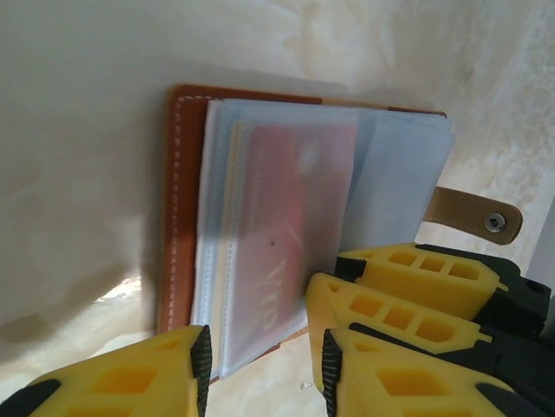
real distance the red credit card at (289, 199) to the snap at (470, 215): 119 mm
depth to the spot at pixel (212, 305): 114 mm
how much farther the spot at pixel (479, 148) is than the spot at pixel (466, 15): 68 mm
